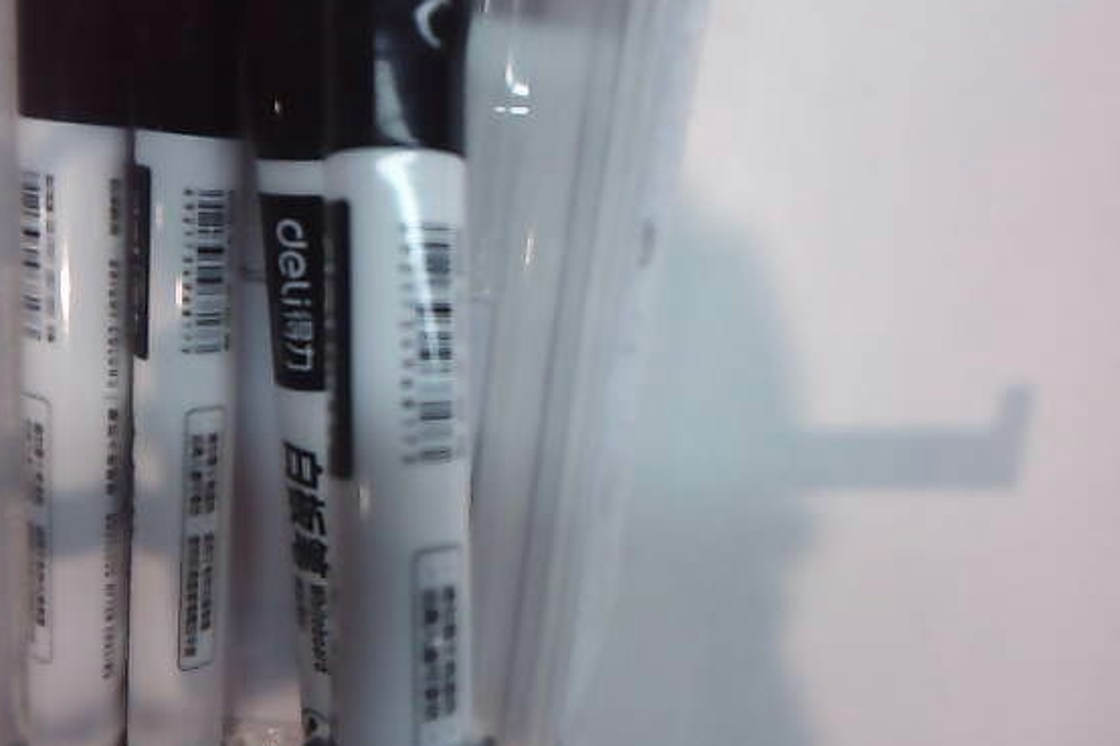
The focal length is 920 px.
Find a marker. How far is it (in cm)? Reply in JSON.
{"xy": [71, 45], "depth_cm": 12.4}
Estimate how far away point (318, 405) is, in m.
0.133
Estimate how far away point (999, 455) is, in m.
0.159
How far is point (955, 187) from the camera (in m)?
0.147
